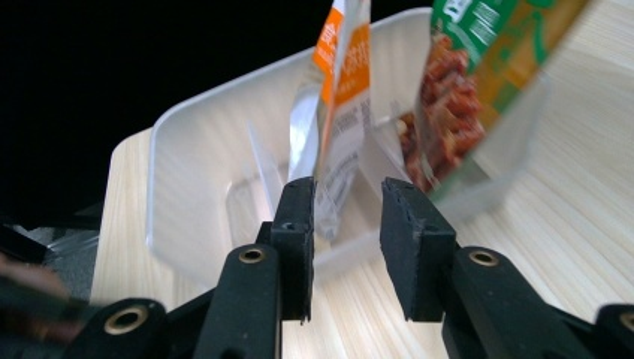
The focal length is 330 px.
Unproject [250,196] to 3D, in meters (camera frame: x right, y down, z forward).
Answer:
(-0.060, 0.016, 0.297)

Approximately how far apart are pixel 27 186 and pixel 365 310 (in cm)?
116.7

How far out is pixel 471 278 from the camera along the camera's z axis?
0.203ft

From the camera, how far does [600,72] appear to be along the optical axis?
0.954 ft

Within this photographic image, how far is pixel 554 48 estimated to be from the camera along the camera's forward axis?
12.0cm

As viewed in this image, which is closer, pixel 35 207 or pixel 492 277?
pixel 492 277

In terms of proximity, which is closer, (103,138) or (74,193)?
(103,138)

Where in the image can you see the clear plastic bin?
(193, 163)

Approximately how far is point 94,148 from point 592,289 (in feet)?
3.63

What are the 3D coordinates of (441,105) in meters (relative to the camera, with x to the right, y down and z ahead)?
(0.077, -0.046, 0.200)

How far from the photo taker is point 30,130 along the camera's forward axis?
84.6cm

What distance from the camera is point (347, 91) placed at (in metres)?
0.19

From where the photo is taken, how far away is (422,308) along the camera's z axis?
0.08 meters

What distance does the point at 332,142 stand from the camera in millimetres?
199

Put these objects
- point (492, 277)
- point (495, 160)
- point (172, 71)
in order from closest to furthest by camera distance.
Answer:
point (492, 277), point (495, 160), point (172, 71)

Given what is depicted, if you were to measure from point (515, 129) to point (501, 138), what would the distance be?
0.057ft

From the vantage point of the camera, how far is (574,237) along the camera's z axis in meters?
0.21

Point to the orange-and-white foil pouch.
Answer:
(340, 96)

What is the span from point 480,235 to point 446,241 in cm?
17.9
